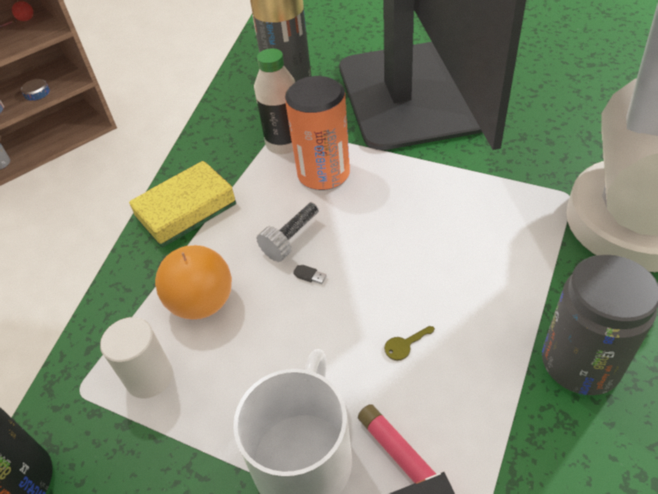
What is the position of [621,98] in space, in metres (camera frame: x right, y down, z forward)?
(0.292, -0.148, 0.608)

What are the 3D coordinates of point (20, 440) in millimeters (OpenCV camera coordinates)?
(-244, 153, 482)

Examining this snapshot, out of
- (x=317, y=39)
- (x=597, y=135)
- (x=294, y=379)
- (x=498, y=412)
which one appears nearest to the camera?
(x=294, y=379)

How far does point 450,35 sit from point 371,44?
352 millimetres

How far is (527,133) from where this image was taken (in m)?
0.780

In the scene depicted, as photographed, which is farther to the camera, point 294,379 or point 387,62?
point 387,62

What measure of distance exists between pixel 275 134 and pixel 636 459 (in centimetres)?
52.3

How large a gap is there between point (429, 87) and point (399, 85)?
6.0cm

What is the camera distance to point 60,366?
1.979 ft

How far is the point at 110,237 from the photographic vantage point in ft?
6.199

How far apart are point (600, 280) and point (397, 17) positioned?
419mm

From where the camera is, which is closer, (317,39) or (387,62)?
(387,62)

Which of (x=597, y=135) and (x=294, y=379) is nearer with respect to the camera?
(x=294, y=379)

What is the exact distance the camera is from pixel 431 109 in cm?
81.1

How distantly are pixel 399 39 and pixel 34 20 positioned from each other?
5.687ft

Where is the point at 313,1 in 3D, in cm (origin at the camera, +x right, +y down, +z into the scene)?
(-2.6, -42.6, 105.7)

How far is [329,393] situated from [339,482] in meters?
0.070

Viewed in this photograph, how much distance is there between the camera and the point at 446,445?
0.519 m

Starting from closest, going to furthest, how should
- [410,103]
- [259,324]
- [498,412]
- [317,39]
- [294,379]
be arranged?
[294,379] → [498,412] → [259,324] → [410,103] → [317,39]

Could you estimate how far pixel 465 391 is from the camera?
55.1 centimetres

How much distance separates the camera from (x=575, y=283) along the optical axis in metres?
0.476

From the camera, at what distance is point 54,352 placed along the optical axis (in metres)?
0.615

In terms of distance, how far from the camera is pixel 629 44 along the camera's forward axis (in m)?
0.894
